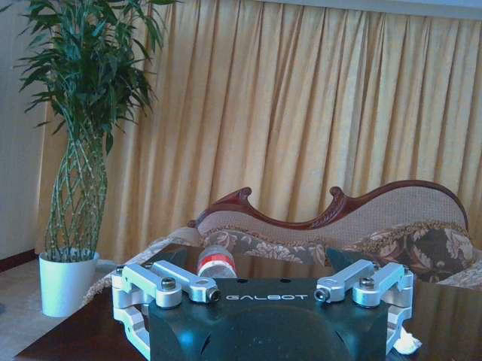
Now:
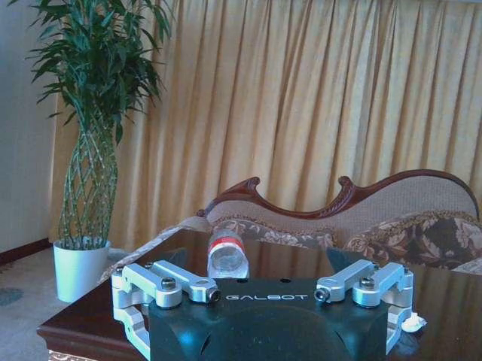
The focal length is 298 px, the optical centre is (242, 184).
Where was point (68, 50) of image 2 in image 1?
[58, 58]
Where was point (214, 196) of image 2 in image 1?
[205, 207]
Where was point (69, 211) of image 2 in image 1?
[56, 222]
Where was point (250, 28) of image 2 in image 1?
[242, 40]
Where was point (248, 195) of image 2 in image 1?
[240, 206]
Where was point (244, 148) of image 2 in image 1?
[236, 158]
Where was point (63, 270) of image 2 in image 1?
[49, 283]
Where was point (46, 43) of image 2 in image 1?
[35, 52]
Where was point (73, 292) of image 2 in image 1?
[59, 307]
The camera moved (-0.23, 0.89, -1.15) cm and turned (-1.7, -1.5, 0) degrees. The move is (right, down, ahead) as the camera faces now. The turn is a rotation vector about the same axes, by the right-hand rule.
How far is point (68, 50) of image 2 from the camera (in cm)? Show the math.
Same point in image 1: (58, 58)
Lens distortion: small
Corrected for the turn = (58, 58) rotated by (1.7, 1.5, 0) degrees = (66, 50)
Shift in x = 66 - 68 = -2 px, too small to triangulate
Depth by eye ≈ 165.8 cm
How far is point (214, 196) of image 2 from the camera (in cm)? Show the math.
Same point in image 1: (205, 207)
Lens distortion: small
Corrected for the turn = (205, 207) rotated by (1.7, 1.5, 0) degrees = (213, 198)
Shift in y = 198 - 196 = 2 px, too small to triangulate
Depth by eye ≈ 242.3 cm
